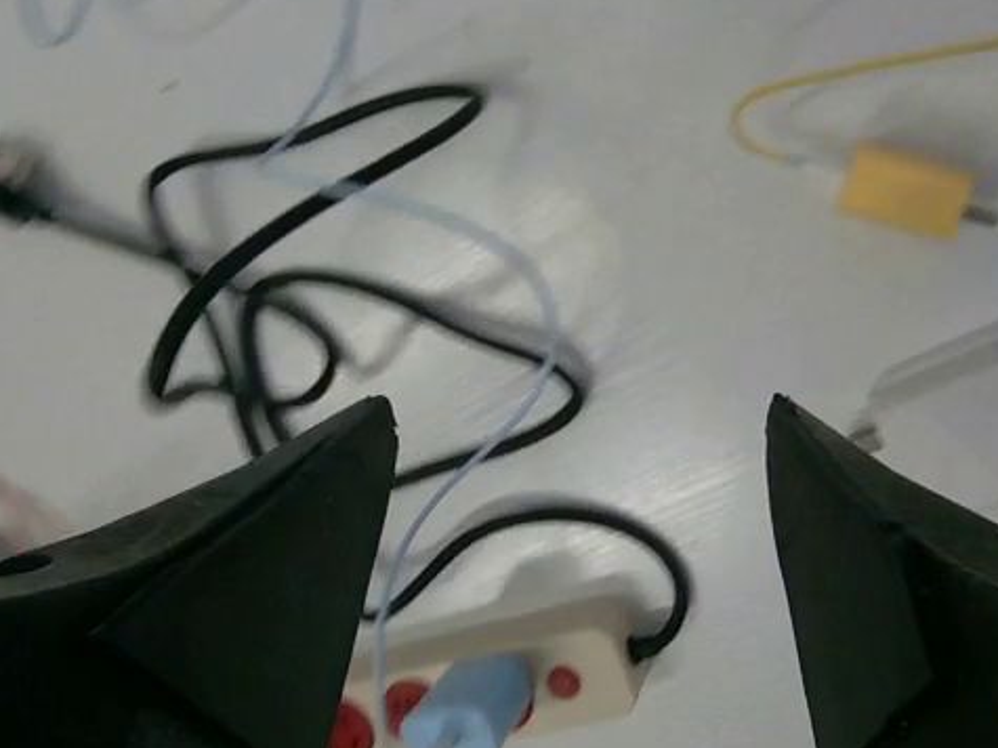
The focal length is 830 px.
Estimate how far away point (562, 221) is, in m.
0.369
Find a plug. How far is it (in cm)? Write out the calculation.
Location: (904, 190)
Endpoints: (912, 232), (932, 161)
Size in the image = sqrt((932 - 912)**2 + (232 - 161)**2) = 74 px
Physical size ~ 2.6 cm
Distance = focal length * physical size / size in the image = 830 * 2.6 / 74 = 29.2 cm
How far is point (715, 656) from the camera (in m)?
0.390
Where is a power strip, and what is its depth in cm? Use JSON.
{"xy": [572, 641], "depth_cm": 37.3}
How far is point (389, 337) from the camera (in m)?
0.398
